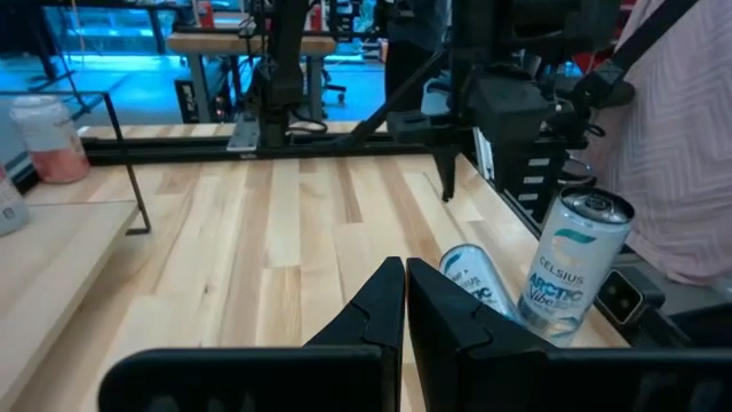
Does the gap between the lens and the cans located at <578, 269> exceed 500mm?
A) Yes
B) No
B)
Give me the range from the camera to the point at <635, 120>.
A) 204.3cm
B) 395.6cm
A)
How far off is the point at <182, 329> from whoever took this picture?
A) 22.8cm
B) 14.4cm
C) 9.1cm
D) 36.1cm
D)
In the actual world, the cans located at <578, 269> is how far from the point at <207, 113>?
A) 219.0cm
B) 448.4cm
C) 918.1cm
A)
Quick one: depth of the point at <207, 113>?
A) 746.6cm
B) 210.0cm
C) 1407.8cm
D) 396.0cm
B)
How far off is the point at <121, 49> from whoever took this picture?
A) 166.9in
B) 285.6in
A)
